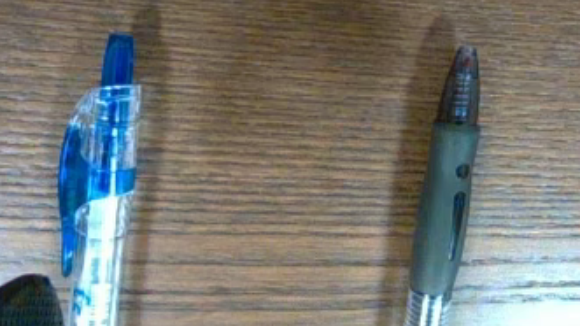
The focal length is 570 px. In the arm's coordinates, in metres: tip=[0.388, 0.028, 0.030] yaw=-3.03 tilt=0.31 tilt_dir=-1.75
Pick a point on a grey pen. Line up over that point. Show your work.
Grey pen: pixel (445, 191)
Going straight down, the gripper lands at: (324, 218)
Error right in the picture ≈ 0.026 m
Error up in the picture ≈ 0.009 m
Picture right, in the arm's axes = (cos(yaw), sin(yaw)) = (cos(-3.03), sin(-3.03)) = (-0.994, -0.111)
Picture up, in the arm's axes = (-sin(yaw), cos(yaw)) = (0.111, -0.994)
Move = error right × picture right + error up × picture up = 0.026 × (-0.994, -0.111) + 0.009 × (0.111, -0.994) = (-0.025, -0.012) m
Target = tip + move = (0.388, 0.028) + (-0.025, -0.012) = (0.363, 0.016) m
Length of the move = √((-0.025)² + (-0.012)²) = 0.028 m
Lined up before moving (within 0.02 m)? 0.028 ≥ 0.02, so no
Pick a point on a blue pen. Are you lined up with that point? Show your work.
Blue pen: pixel (100, 139)
Going straight down, the gripper lands at: (324, 218)
Error right in the picture ≈ -0.047 m
Error up in the picture ≈ 0.022 m
Picture right, in the arm's axes = (cos(yaw), sin(yaw)) = (cos(-3.03), sin(-3.03)) = (-0.994, -0.111)
Picture up, in the arm's axes = (-sin(yaw), cos(yaw)) = (0.111, -0.994)
Move = error right × picture right + error up × picture up = -0.047 × (-0.994, -0.111) + 0.022 × (0.111, -0.994) = (0.049, -0.017) m
Target = tip + move = (0.388, 0.028) + (0.049, -0.017) = (0.437, 0.011) m
Length of the move = √(0.049² + (-0.017)²) = 0.052 m
Lined up (within 0.02 m)? 0.052 ≥ 0.02, so no
